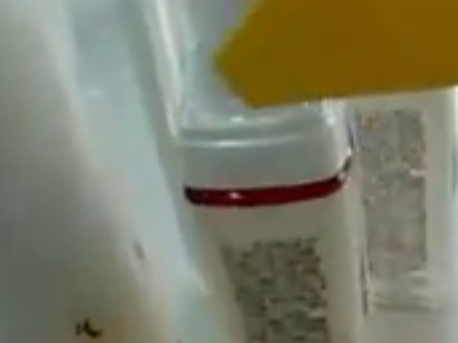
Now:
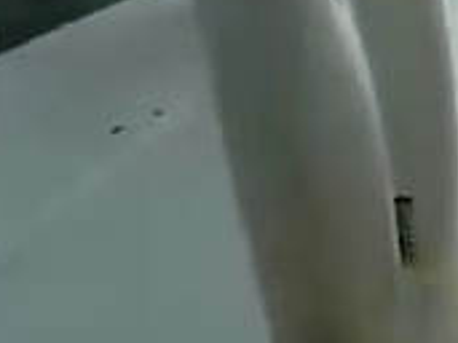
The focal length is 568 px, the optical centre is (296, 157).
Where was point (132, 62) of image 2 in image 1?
hidden
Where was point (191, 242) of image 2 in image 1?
hidden
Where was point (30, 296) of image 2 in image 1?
out of view
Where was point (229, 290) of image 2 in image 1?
hidden
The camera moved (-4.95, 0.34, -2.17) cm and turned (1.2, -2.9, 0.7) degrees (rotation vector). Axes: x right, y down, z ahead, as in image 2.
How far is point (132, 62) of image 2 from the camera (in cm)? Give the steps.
Same point in image 1: hidden, so can't triangulate
Depth ≈ 60.5 cm
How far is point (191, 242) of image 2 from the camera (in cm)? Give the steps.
Same point in image 1: hidden, so can't triangulate
Depth ≈ 26.3 cm
